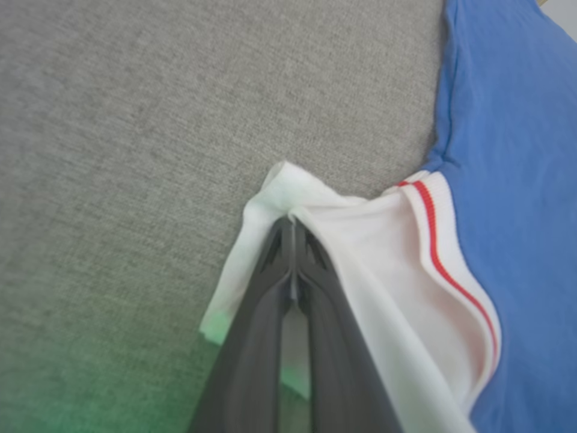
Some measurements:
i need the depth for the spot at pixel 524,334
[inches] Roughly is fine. 5 inches
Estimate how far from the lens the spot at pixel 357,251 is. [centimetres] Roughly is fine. 11 centimetres
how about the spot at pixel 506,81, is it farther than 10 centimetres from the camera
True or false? True
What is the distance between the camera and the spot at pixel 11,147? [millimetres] 76 millimetres
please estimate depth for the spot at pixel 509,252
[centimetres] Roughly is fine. 13 centimetres
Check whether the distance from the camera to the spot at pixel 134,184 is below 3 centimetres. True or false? False
